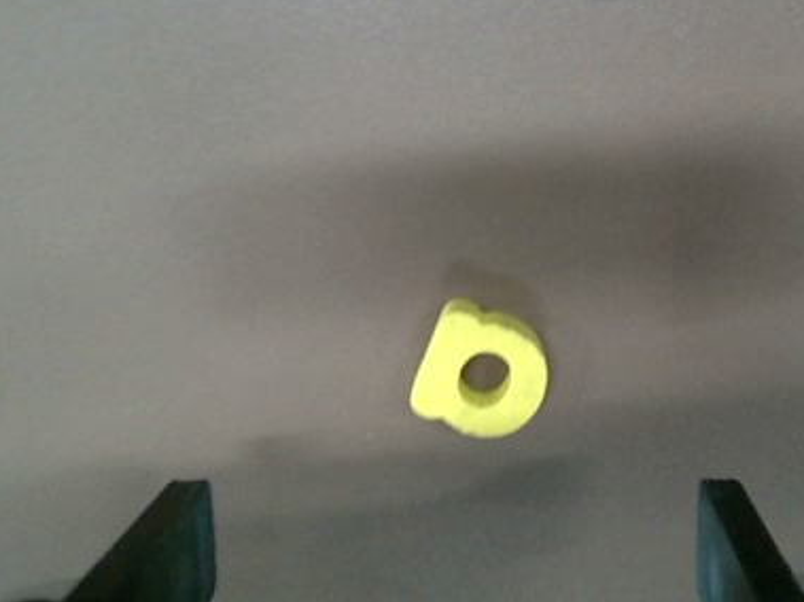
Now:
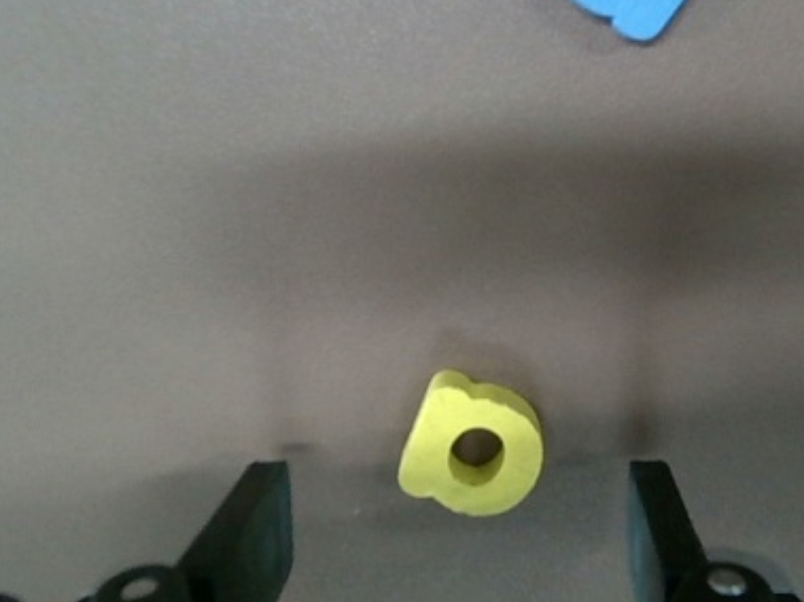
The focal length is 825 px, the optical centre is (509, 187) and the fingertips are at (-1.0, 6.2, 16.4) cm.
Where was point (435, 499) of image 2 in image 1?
[445, 420]
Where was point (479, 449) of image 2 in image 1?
[486, 375]
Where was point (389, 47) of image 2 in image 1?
out of view
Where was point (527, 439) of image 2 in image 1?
[532, 364]
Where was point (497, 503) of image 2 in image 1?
[503, 424]
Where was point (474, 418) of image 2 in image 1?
[483, 342]
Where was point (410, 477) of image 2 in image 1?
[421, 400]
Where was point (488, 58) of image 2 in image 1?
[501, 3]
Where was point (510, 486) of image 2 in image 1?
[515, 408]
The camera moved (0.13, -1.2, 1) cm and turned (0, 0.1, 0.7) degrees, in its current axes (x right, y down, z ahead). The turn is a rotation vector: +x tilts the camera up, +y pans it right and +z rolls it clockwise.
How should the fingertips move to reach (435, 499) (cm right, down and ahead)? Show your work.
Same point in image 1: (445, 420)
Lens distortion: small
With the camera's turn undone = (445, 420) rotated by (0, -0.1, -0.7) degrees = (446, 421)
Shift in y = 421 − 499 = -78 px
Pixels from centre = 421 − 187 = 234 px
Depth = (focal length × move down − pixels from centre × move ahead) / shift = (825 × (-1.2) − 234 × 1) / (-78) = (-990 − 234) / (-78) = -1224 / (-78) = 15.7 cm
Right of the camera = (x − centre x) × depth / focal length = (435 − 509) × 15.7 / 825 = -1.4 cm
Down from the camera = (y − centre y) × depth / focal length = (499 − 187) × 15.7 / 825 = 5.9 cm
From the fingertips = (right, down, depth) − fingertips = (-1.4, 5.9, 15.7) − (-1.0, 6.2, 16.4) = (-0.4, -0.3, -0.7) cm
Is that point where the fingertips would close? yes
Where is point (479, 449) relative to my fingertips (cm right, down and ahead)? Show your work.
Same point in image 1: (486, 375)
Lens distortion: small
With the camera's turn undone = (486, 375) rotated by (0, -0.1, -0.7) degrees = (487, 375)
Shift in y = 375 − 449 = -74 px
Pixels from centre = 375 − 187 = 188 px
Depth = (focal length × move down − pixels from centre × move ahead) / shift = (825 × (-1.2) − 188 × 1) / (-74) = (-990 − 188) / (-74) = -1178 / (-74) = 15.9 cm
Right of the camera = (x − centre x) × depth / focal length = (479 − 509) × 15.9 / 825 = -0.6 cm
Down from the camera = (y − centre y) × depth / focal length = (449 − 187) × 15.9 / 825 = 5.0 cm
From the fingertips = (right, down, depth) − fingertips = (-0.6, 5.0, 15.9) − (-1.0, 6.2, 16.4) = (0.4, -1.2, -0.5) cm
Is that point where the fingertips would close? maybe
